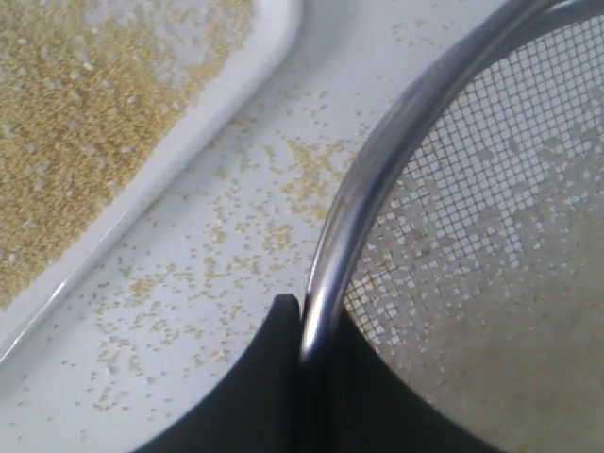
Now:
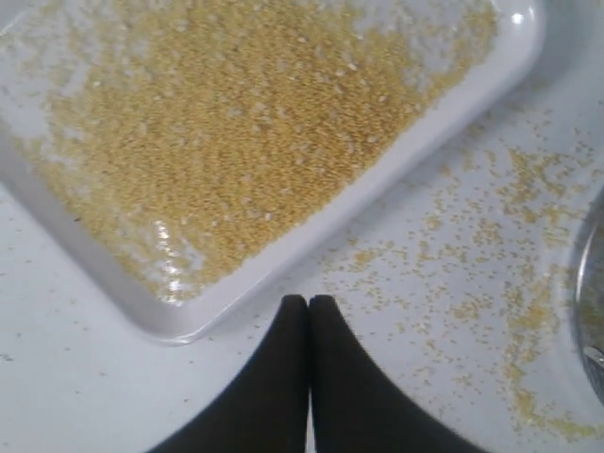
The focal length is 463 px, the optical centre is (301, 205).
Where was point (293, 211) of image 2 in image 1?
[43, 247]
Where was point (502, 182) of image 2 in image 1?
[285, 179]
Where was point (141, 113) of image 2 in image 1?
out of view
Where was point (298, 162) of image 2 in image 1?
[38, 188]
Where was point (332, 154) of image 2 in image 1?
[79, 172]
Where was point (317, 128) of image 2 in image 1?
[55, 144]
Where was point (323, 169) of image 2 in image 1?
[70, 192]
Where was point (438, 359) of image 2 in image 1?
hidden
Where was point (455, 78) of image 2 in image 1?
[210, 71]
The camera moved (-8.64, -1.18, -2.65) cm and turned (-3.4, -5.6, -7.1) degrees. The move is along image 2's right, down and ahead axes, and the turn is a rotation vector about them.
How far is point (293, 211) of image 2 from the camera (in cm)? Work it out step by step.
Same point in image 1: (43, 247)
Lens distortion: small
Corrected for the turn = (43, 247) rotated by (3.4, 5.6, 7.1) degrees = (98, 190)
Parallax in x = 98 - 293 = -195 px
Pixels from centre = 98 - 301 = -203 px
Depth = (focal length · move right - pixels from centre · move ahead) / parallax = (463 · (-8.64) - (-203) · (-2.65)) / (-195) = (-4000.32 - 537.95) / (-195) = -4538.27 / (-195) = 23.3 cm
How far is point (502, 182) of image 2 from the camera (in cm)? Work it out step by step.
Same point in image 1: (285, 179)
Lens distortion: small
Corrected for the turn = (285, 179) rotated by (3.4, 5.6, 7.1) degrees = (335, 152)
Parallax in x = 335 - 502 = -167 px
Pixels from centre = 335 - 301 = 34 px
Depth = (focal length · move right - pixels from centre · move ahead) / parallax = (463 · (-8.64) - 34 · (-2.65)) / (-167) = (-4000.32 - (-90.1)) / (-167) = -3910.22 / (-167) = 23.4 cm
